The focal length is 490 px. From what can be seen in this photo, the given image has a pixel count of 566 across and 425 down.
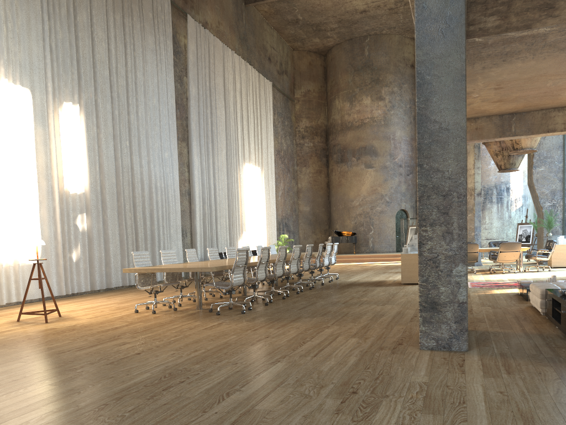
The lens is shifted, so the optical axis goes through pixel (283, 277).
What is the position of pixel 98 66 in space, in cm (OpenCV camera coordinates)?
(-454, -521, 1194)

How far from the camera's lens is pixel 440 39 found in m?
4.46

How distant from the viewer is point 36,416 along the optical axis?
10.5 feet

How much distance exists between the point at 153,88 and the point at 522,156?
14.3 m

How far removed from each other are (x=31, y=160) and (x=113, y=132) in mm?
2931

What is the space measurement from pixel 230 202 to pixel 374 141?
10394 millimetres

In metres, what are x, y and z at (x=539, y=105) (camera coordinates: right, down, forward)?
(5.57, -3.74, 10.57)

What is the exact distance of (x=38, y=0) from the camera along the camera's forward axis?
10290mm

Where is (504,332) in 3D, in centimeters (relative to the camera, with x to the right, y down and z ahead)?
(248, 60, 544)

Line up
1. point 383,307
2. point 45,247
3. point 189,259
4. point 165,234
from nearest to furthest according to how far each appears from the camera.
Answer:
point 383,307, point 189,259, point 45,247, point 165,234

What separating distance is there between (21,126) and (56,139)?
0.94 meters

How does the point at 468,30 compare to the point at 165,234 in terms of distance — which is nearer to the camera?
the point at 468,30

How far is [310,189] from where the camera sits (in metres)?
27.4

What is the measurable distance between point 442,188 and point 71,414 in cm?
363

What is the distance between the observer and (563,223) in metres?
16.6

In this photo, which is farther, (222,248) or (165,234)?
(222,248)

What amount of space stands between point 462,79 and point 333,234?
23281 mm

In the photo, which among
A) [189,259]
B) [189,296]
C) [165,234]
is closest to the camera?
[189,296]

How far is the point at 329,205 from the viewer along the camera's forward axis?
28279 millimetres

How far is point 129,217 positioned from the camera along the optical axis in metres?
13.1

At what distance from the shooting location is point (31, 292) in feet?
33.0

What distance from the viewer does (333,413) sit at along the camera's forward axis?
307 cm

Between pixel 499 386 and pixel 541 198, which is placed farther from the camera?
pixel 541 198
